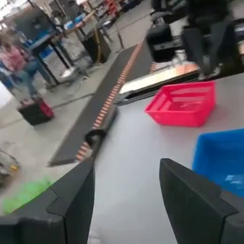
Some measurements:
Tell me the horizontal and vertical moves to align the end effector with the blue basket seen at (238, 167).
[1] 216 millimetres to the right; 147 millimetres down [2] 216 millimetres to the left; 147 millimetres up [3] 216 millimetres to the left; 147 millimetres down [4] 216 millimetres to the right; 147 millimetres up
1

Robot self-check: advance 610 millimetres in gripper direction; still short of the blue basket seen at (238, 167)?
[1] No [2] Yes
1

